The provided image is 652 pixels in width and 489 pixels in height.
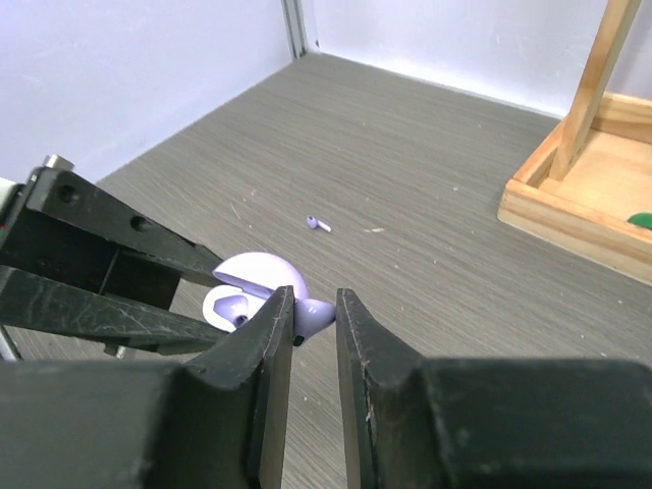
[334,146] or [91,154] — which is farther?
[91,154]

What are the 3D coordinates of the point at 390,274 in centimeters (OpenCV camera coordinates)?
(7.6, 2.8, 43.7)

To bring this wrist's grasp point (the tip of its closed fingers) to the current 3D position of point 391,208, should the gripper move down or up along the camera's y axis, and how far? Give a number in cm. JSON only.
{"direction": "up", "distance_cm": 6.9}

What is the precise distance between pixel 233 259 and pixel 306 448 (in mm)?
224

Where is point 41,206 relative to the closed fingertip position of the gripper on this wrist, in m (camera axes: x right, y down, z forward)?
(-0.115, -0.036, 0.017)

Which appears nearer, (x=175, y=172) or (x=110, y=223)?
(x=110, y=223)

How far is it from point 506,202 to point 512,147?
5.86 inches

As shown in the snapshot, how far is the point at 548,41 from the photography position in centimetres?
54.9

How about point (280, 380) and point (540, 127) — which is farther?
point (540, 127)

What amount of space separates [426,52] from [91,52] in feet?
1.77

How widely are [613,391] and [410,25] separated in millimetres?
766

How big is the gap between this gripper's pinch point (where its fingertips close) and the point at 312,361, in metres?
0.25

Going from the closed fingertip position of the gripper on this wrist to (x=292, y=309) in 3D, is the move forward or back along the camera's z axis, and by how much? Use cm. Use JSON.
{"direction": "back", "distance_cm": 1.8}

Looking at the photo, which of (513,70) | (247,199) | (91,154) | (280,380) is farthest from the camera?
(91,154)

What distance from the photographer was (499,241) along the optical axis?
445 millimetres

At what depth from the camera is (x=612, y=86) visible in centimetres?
52.9

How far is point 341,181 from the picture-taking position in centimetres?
55.0

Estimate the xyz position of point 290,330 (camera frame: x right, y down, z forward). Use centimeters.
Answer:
(-0.9, 2.5, 12.1)

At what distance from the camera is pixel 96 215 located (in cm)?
18.1

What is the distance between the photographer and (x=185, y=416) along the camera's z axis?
1.50 inches

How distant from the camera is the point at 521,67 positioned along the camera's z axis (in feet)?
1.95

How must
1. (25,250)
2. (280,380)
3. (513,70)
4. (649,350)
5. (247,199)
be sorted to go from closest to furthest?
(280,380) → (25,250) → (649,350) → (247,199) → (513,70)

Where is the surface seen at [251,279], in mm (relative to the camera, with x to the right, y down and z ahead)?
(-31, 13, 177)

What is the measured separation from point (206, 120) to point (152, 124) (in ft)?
0.33

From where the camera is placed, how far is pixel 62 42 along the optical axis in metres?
0.57

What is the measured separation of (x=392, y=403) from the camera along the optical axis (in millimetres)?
45

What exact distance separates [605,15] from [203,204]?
1.607 feet
